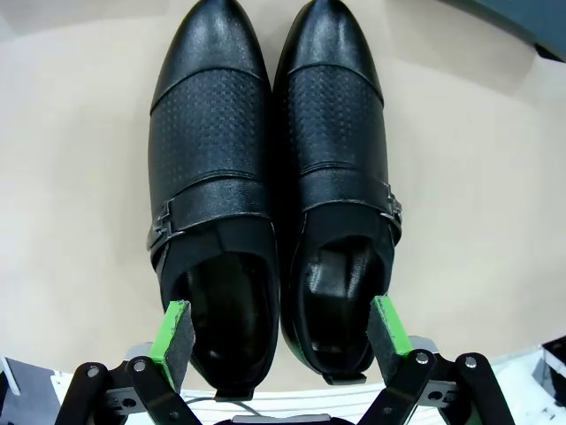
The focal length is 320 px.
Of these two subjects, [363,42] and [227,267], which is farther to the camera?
[363,42]

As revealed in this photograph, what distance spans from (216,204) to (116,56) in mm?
162

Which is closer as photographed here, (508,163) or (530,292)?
(508,163)

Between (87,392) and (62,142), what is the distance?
0.709 feet

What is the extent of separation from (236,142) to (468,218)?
0.244m

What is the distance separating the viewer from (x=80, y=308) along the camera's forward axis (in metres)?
0.246

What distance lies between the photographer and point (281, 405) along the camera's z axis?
1.520 ft

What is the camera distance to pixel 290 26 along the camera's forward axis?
0.734ft

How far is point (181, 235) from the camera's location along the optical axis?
0.544ft

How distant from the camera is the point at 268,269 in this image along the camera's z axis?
162mm

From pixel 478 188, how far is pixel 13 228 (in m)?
0.449

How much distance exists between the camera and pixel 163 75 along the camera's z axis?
0.632 feet

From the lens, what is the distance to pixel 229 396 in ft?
0.580

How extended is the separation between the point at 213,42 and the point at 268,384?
300 millimetres

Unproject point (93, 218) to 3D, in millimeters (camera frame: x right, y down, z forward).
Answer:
(-155, 1, 233)

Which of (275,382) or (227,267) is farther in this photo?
(275,382)

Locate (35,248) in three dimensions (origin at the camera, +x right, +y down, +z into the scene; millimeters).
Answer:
(-222, 28, 228)

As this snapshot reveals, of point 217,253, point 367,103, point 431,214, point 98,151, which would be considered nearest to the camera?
point 217,253

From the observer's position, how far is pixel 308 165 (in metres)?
0.178

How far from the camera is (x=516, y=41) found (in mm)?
254

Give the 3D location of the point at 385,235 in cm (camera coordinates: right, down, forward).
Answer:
(5.8, 1.0, 17.4)

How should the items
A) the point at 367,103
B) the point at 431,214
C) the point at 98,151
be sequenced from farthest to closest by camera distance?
the point at 431,214
the point at 98,151
the point at 367,103

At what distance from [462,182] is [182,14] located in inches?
11.45
